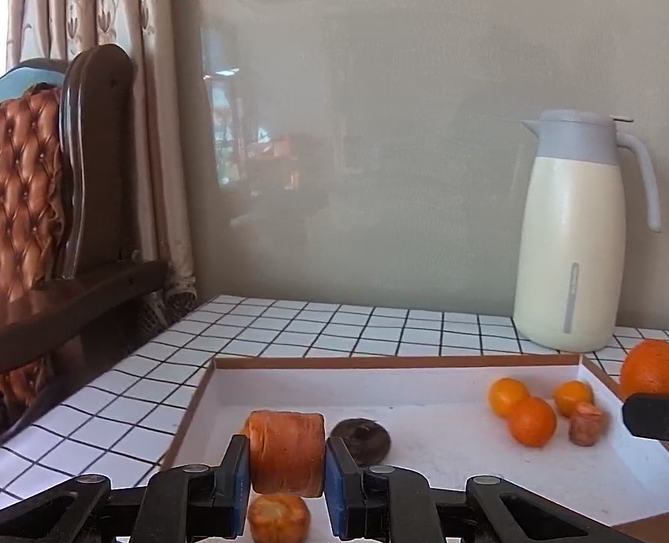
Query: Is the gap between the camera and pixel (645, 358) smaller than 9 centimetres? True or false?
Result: False.
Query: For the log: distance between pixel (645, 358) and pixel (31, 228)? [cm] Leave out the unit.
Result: 68.5
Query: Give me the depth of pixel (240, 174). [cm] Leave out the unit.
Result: 72.0
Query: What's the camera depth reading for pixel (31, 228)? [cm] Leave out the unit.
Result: 56.7
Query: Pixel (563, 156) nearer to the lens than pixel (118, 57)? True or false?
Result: True.
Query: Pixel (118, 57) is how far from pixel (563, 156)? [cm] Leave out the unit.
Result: 61.4
